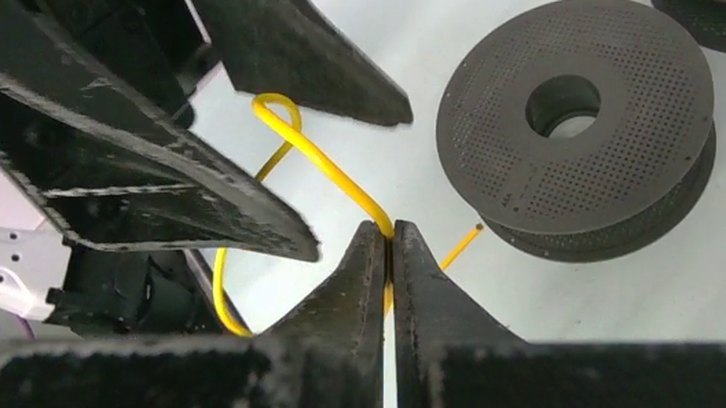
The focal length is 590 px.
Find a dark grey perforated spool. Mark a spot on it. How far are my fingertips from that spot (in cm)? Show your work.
Where the fingertips would meet: at (390, 234), depth ≈ 14.9 cm
Dark grey perforated spool: at (579, 197), depth ≈ 39.6 cm
Ahead = object depth - fingertip depth = 39.6 - 14.9 = 24.7 cm
Right of the fingertips ≈ 12.6 cm
Down from the fingertips ≈ 0.4 cm
Total distance = √(ahead² + right² + down²) = √(24.7² + 12.6² + 0.4²) = 27.7 cm
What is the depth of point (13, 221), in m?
0.768
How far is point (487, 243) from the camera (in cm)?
48.4
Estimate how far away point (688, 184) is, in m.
0.424
